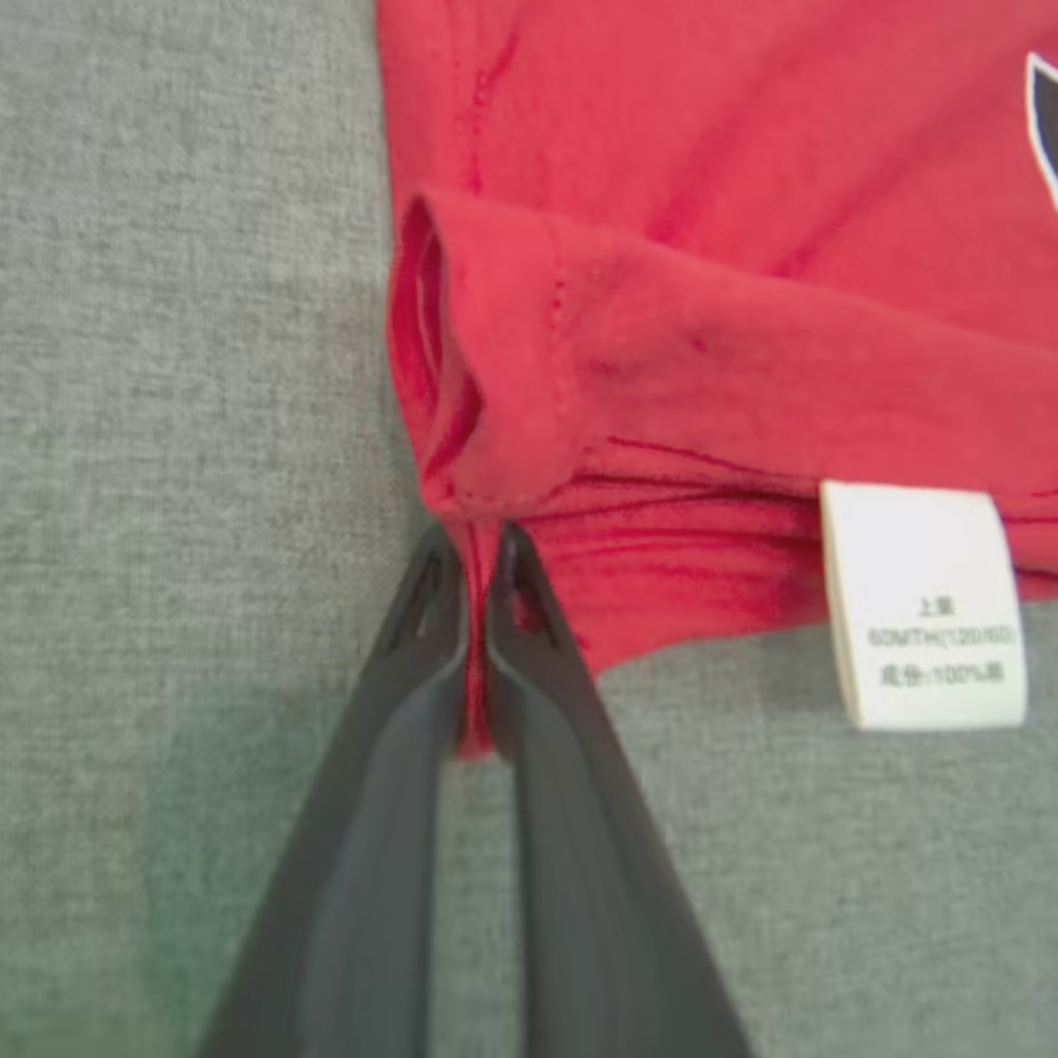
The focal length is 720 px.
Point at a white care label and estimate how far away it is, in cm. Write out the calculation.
Position in the image: (920, 578)
Edges: (917, 488), (933, 729)
Size in the image = √((933 − 917)² + (729 − 488)²) = 242 px
True size ≈ 3.3 cm
Depth = focal length × true size / size in the image = 720 × 3.3 / 242 = 9.8 cm
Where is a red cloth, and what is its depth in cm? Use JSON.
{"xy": [803, 240], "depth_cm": 12.2}
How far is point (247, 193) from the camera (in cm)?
9.9
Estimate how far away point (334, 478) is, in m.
0.10
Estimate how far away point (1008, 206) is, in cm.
13.7
